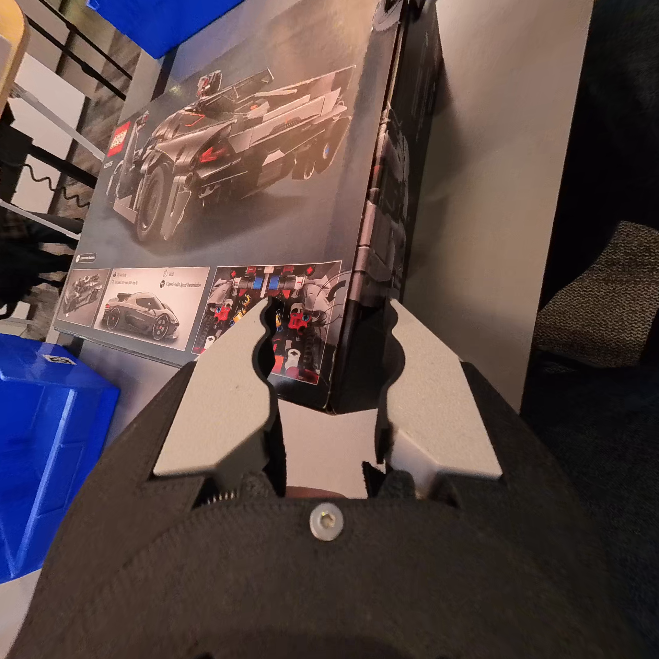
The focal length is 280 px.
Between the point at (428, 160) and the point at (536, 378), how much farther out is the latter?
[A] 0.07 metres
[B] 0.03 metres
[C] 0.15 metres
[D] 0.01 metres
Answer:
B
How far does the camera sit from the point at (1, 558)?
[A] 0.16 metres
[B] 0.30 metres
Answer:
B
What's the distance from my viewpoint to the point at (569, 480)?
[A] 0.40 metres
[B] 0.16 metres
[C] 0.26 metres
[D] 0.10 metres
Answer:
B
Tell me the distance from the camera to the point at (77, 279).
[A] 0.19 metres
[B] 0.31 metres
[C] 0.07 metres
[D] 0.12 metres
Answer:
B
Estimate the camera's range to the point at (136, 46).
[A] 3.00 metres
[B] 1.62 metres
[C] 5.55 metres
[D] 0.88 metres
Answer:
A
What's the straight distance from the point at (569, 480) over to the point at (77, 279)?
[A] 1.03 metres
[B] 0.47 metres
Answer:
B
